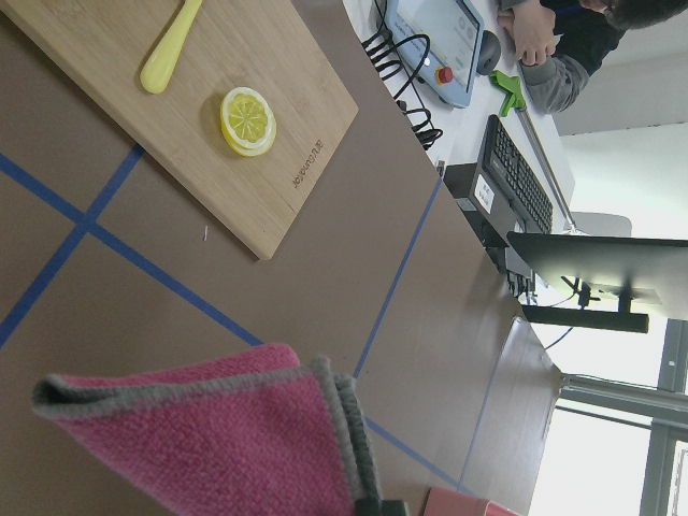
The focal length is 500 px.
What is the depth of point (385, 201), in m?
0.708
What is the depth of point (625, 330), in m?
1.054
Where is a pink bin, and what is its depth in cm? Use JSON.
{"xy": [453, 499], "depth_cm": 79.8}
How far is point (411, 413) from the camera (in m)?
0.777
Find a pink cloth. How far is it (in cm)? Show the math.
Pixel: (238, 434)
Opposite edges: (67, 430), (345, 430)
Size in pixels = 345 - 67 = 278 px
Real size ≈ 9.0 cm
Distance from the camera = focal length * real size / size in pixels = 500 * 9.0 / 278 = 16.2 cm
